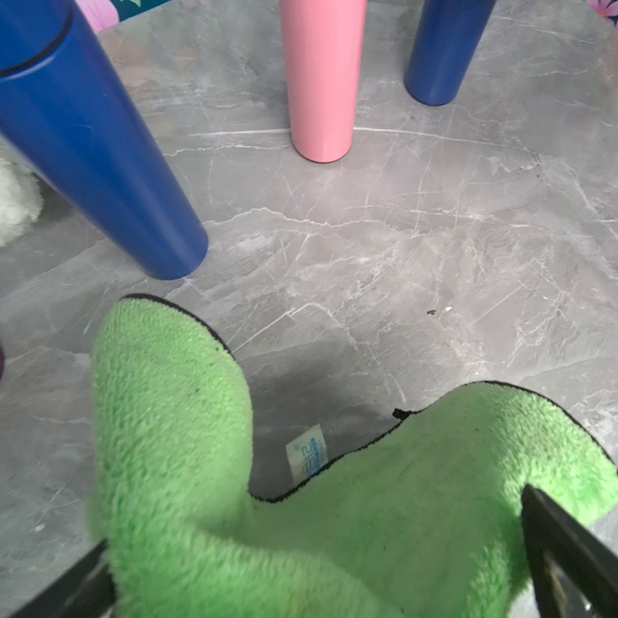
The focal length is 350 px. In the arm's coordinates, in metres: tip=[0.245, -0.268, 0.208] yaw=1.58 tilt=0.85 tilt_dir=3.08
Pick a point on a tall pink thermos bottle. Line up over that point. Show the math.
Tall pink thermos bottle: at (320, 24)
Where the gripper would land: (338, 473)
Error right in the picture ≈ -0.022 m
Error up in the picture ≈ 0.279 m
Picture right, in the arm's axes = (cos(yaw), sin(yaw)) = (cos(1.58), sin(1.58)) = (-0.009, 1.000)
Picture up, in the arm's axes = (-sin(yaw), cos(yaw)) = (-1.000, -0.009)
Move = error right × picture right + error up × picture up = -0.022 × (-0.009, 1.000) + 0.279 × (-1.000, -0.009) = (-0.279, -0.025) m
Goal = tip + move = (0.245, -0.268) + (-0.279, -0.025) = (-0.034, -0.293) m
Length of the move = √((-0.279)² + (-0.025)²) = 0.280 m
Already lined up (within 0.02 m)? 0.280 ≥ 0.02, so no
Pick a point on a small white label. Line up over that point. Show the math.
Small white label: at (307, 449)
Where the gripper would land: (338, 473)
Error right in the picture ≈ -0.026 m
Error up in the picture ≈ 0.017 m
Picture right, in the arm's axes = (cos(yaw), sin(yaw)) = (cos(1.58), sin(1.58)) = (-0.009, 1.000)
Picture up, in the arm's axes = (-sin(yaw), cos(yaw)) = (-1.000, -0.009)
Move = error right × picture right + error up × picture up = -0.026 × (-0.009, 1.000) + 0.017 × (-1.000, -0.009) = (-0.017, -0.026) m
Goal = tip + move = (0.245, -0.268) + (-0.017, -0.026) = (0.228, -0.294) m
Length of the move = √((-0.017)² + (-0.026)²) = 0.031 m
Already lined up (within 0.02 m)? 0.031 ≥ 0.02, so no
